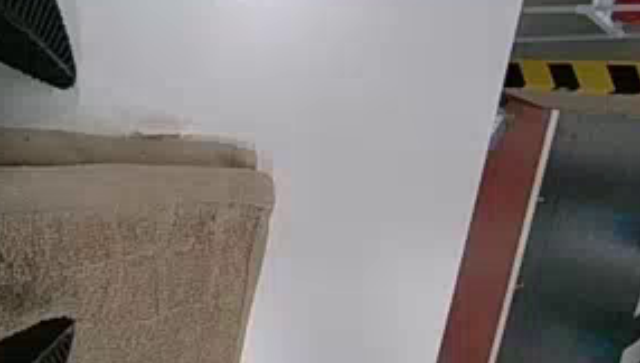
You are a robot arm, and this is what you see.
Query: Which is nearer in depth, point (305, 23) or point (468, 213)?
Result: Point (305, 23) is the nearer one.
Query: Which is closer: point (189, 171), point (318, 196)?
Result: Should be point (189, 171).
Query: which one closer to camera, point (276, 247) or point (497, 290)?
Result: Point (276, 247), I think.
Query: From the camera, how far is point (119, 312)?
Result: The camera is 20.9 cm from point (119, 312).
Query: Tell me how far it is between point (189, 171) and point (497, 290).
Result: Around 286.0 cm.
